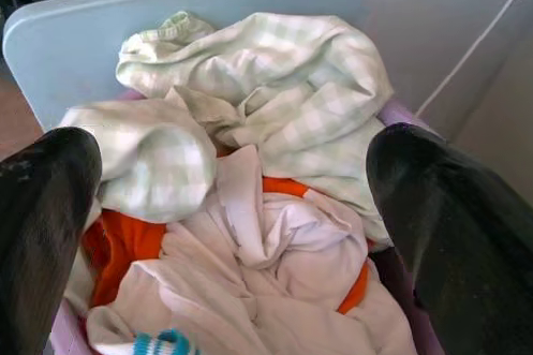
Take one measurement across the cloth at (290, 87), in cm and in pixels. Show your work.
Physical span ~ 12.5 cm
Edges: (255, 144), (334, 17)
Span in pixels = sqrt((334 - 255)**2 + (144 - 17)**2) = 150 px
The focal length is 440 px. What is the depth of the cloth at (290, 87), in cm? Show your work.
Distance = focal length * physical span / span in pixels = 440 * 12.5 / 150 = 36.7 cm
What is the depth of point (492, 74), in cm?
83.9
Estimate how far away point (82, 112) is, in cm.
28.8
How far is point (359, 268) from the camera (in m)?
0.328
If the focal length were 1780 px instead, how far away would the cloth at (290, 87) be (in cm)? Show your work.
Distance = focal length * physical span / span in pixels = 1780 * 12.5 / 150 = 148.3 cm
